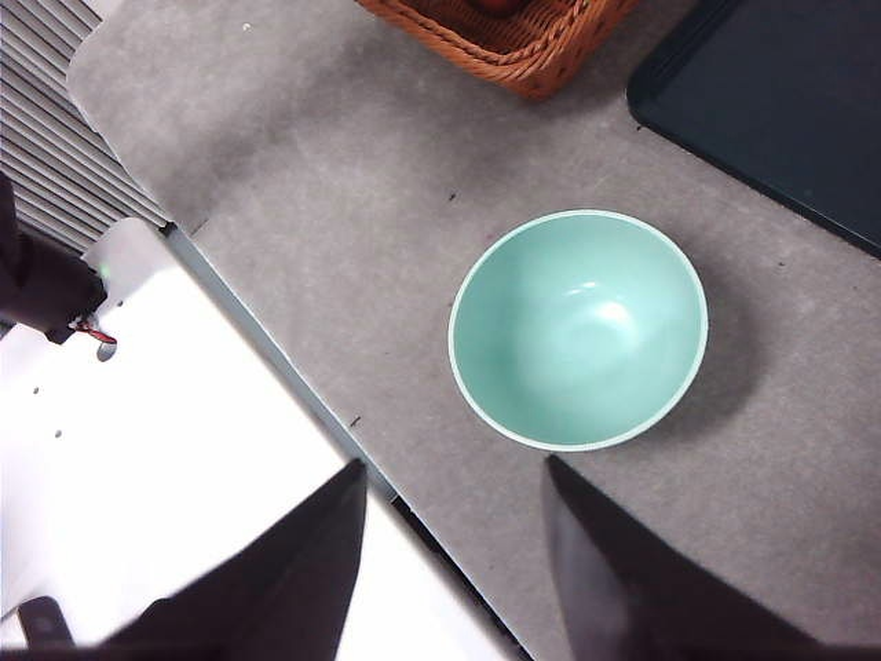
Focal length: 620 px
<question>Judging by the image, how wide do you think the bowl at pixel (580,316) is?
a. 12.6 cm b. 6.2 cm c. 25.6 cm</question>
<answer>a</answer>
<question>How far off is the bowl at pixel (580,316) from whoever took this picture?
a. 34.5 cm b. 24.3 cm</question>
<answer>a</answer>
<question>Estimate, in the real 3D scene, the distance from the basket at pixel (530,51) to the bowl at pixel (580,316).
a. 14.9 cm b. 22.1 cm</question>
<answer>a</answer>
